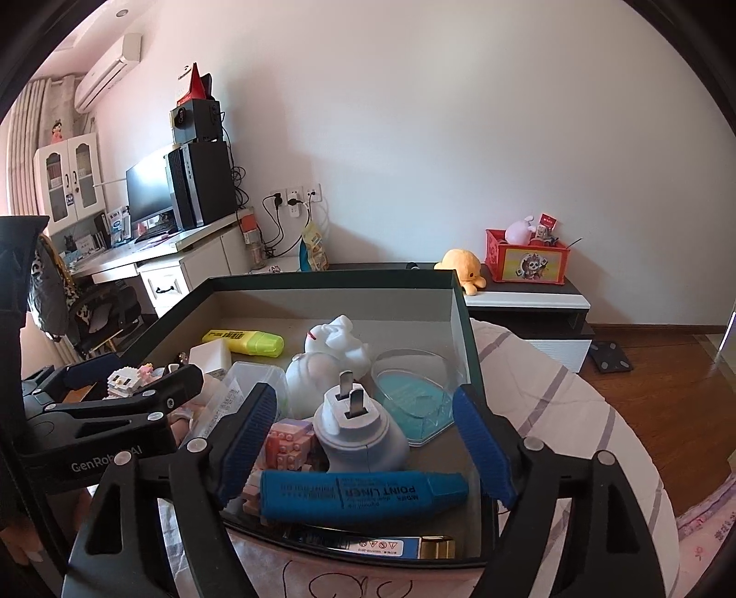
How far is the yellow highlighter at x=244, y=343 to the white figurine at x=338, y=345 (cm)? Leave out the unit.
11.0
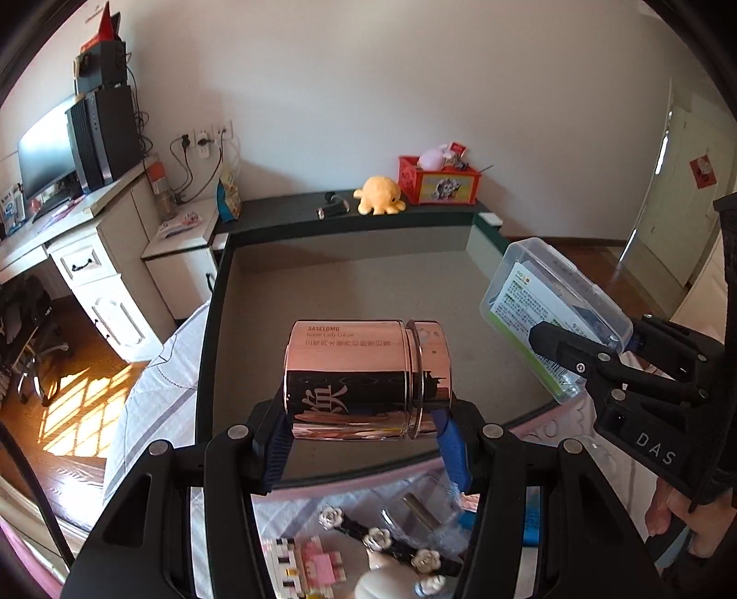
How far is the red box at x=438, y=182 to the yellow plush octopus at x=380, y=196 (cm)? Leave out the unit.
28.9
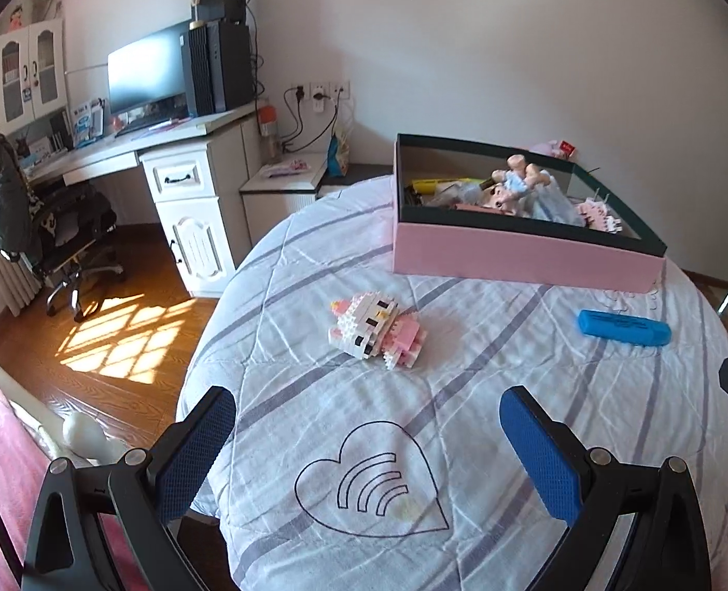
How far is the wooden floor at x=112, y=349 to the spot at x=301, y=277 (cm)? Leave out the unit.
130.3
